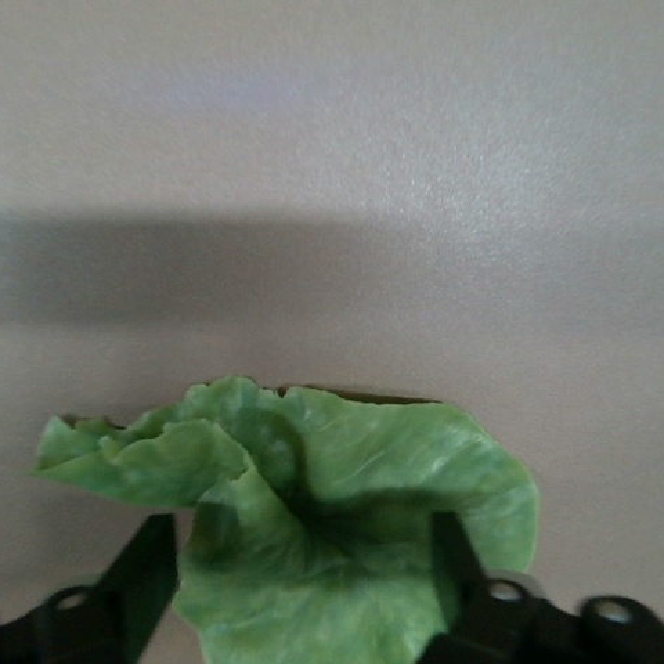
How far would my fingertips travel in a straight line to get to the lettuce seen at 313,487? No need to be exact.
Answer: approx 2 cm
